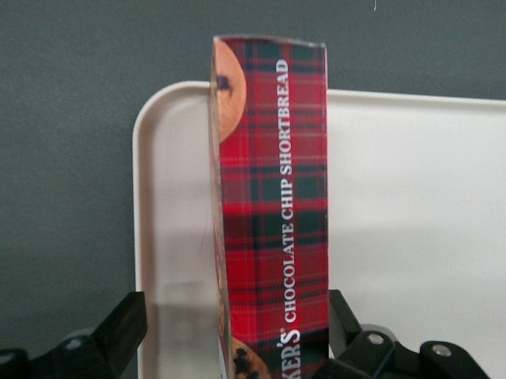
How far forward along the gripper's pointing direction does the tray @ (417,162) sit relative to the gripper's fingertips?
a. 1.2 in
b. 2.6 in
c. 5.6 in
b
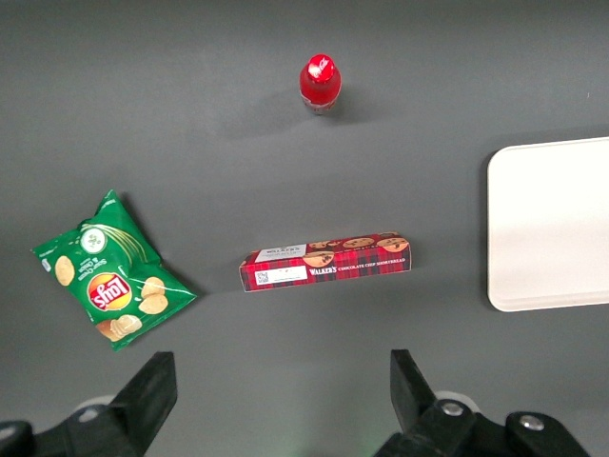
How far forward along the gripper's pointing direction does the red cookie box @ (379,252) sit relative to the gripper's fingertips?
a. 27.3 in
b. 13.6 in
b
